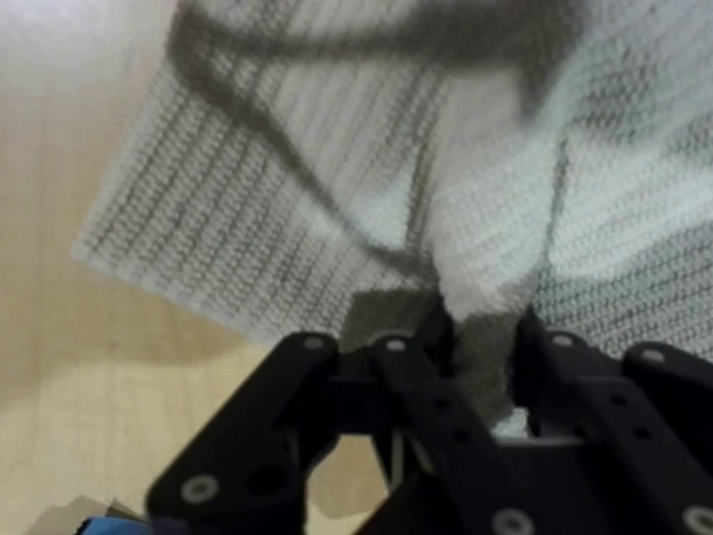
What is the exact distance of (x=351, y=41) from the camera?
0.14 metres

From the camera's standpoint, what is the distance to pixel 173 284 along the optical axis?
0.16 metres

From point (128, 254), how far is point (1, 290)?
5.2 cm

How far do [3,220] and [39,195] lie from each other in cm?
1.5

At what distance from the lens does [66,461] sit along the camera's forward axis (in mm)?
209

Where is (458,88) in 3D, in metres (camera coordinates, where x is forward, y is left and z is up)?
(0.141, -0.027, 0.047)

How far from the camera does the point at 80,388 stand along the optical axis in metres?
0.19

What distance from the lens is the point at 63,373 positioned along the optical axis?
0.624ft

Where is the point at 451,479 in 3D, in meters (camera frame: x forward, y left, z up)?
(0.079, -0.014, -0.031)

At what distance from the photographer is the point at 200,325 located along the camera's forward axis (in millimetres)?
180

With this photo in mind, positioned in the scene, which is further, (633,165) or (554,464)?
(633,165)

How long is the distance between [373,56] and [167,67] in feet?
0.17

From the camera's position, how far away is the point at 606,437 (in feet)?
0.29

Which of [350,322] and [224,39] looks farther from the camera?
[350,322]

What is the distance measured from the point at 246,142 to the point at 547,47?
8.1 cm

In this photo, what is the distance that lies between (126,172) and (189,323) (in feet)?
0.17

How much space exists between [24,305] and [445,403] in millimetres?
147

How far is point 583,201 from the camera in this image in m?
0.15

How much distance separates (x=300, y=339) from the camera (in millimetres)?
124

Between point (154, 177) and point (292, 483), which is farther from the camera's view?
point (154, 177)

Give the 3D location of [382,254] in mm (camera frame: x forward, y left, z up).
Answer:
(160, -8, 4)
